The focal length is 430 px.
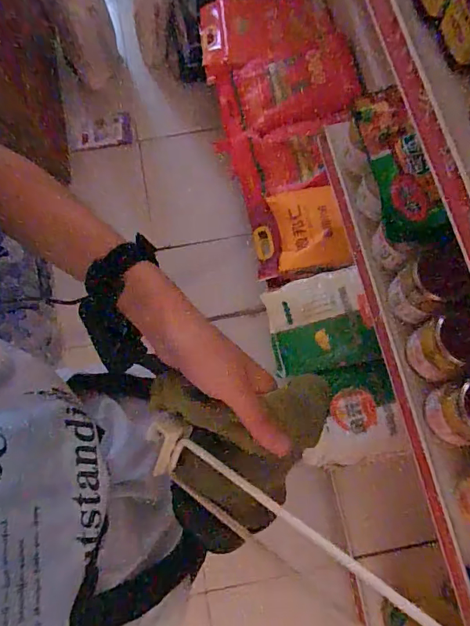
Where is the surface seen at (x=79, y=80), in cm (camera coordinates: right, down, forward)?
(-68.3, -102.1, 190.5)

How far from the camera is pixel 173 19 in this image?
191.4cm

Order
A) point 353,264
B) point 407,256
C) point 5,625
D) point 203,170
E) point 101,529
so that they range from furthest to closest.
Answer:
point 203,170
point 353,264
point 407,256
point 101,529
point 5,625

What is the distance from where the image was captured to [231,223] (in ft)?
5.122

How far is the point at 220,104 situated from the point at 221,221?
1.639 feet

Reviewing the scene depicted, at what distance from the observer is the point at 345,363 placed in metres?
1.152

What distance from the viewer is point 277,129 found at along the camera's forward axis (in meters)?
1.437

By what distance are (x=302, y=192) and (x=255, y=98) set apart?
0.491m

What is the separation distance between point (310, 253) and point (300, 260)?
3.6 cm

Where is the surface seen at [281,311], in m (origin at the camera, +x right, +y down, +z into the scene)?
(0.128, -0.004, 1.207)

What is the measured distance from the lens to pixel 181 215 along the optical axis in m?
1.708

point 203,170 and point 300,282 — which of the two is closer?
point 300,282

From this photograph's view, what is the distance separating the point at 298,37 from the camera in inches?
56.30

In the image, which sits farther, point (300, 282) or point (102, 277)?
point (300, 282)

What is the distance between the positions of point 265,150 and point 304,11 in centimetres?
43.0

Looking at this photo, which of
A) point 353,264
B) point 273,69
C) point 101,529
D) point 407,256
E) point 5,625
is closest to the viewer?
point 5,625

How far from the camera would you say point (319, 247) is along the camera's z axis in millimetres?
1255

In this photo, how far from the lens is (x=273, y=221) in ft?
4.500

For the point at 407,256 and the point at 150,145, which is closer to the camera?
the point at 407,256

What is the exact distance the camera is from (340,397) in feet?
3.778

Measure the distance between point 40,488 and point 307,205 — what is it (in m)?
1.146

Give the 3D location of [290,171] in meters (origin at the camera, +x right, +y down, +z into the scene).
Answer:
(0.179, -0.451, 1.387)

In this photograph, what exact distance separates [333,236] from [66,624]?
1.098 meters
